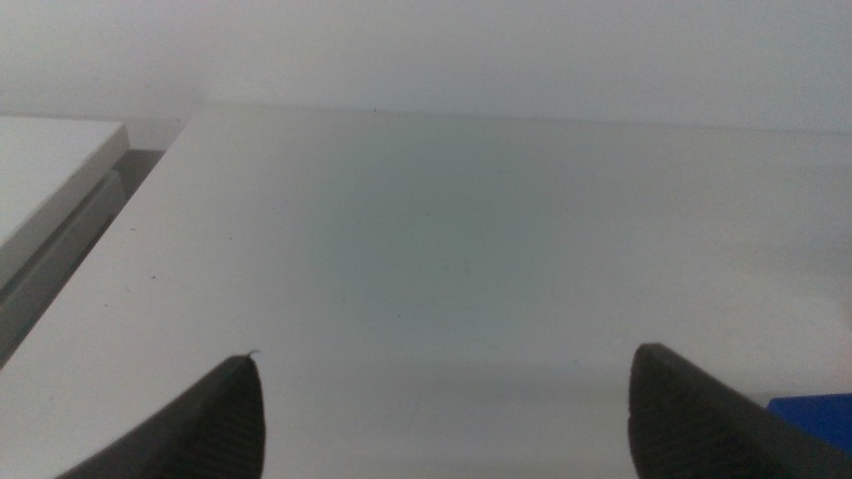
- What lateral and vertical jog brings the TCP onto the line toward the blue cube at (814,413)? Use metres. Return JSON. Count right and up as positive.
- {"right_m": 0.16, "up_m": -0.09}
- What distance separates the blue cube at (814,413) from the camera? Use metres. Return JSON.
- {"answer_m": 0.26}
